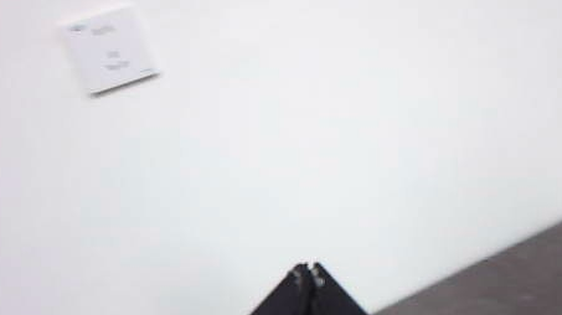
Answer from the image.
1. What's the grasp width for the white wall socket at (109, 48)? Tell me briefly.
Around 8.9 cm, I'd say.
